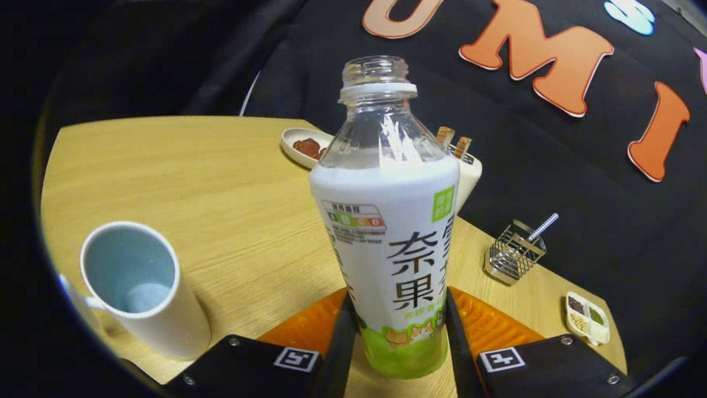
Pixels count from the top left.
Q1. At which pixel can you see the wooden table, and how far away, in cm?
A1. (211, 178), 33 cm

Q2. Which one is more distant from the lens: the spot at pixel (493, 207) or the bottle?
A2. the spot at pixel (493, 207)

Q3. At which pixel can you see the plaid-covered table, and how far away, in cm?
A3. I don't see a plaid-covered table.

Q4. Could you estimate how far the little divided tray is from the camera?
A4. 26 cm

